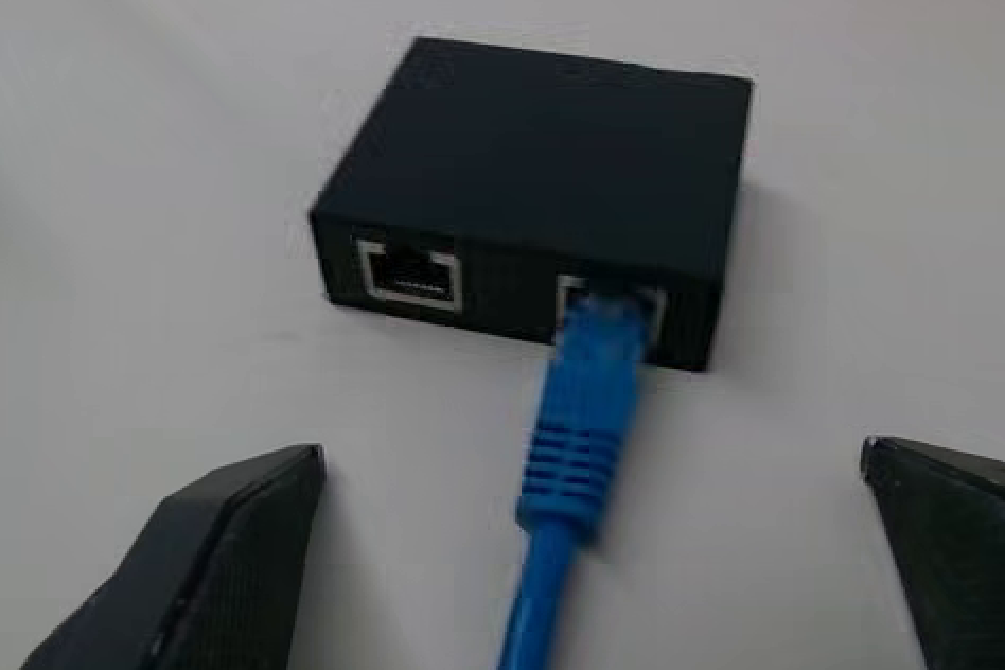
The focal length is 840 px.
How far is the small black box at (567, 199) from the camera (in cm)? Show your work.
Real size ≈ 5.5 cm
Edges: (342, 162), (729, 226)
Apparent size = √((729 - 342)² + (226 - 162)²) = 392 px
Depth = focal length × real size / apparent size = 840 × 5.5 / 392 = 11.8 cm
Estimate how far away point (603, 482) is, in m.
0.099
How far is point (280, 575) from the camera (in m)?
0.087
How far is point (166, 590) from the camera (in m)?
0.064
